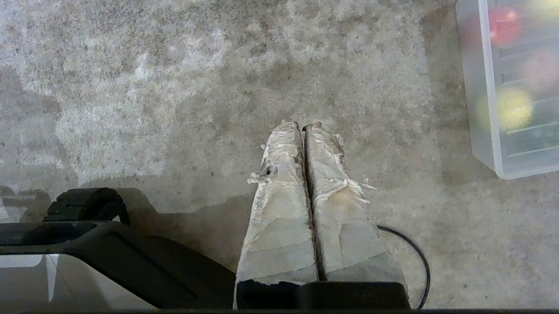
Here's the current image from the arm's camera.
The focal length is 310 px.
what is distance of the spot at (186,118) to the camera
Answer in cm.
51.1 cm
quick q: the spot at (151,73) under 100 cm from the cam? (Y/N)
Y
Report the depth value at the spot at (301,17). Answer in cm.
47.2 cm
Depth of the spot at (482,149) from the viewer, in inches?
18.0 in
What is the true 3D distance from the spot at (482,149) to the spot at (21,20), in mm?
746 mm
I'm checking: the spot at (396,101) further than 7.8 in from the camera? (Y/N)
Y
